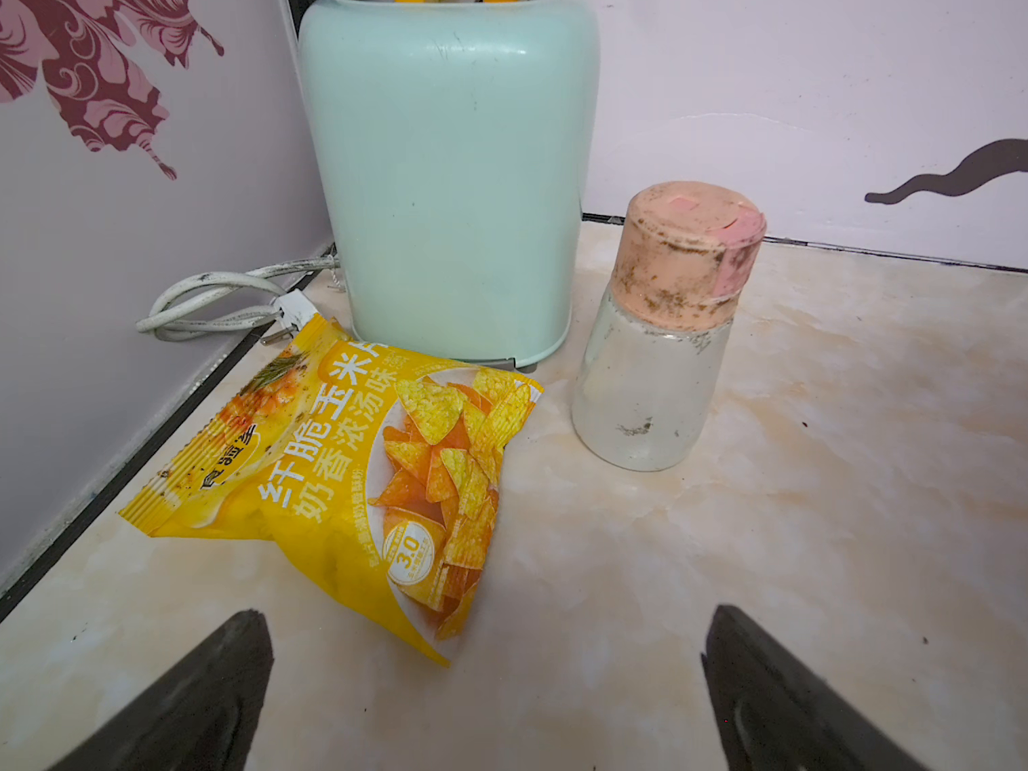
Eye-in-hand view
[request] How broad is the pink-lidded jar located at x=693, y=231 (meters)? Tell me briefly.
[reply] Approximately 0.050 m.
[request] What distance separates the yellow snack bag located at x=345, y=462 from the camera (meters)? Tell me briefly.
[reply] The depth is 0.174 m.
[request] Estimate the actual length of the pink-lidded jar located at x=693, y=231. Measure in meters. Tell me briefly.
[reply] It's about 0.118 m long.
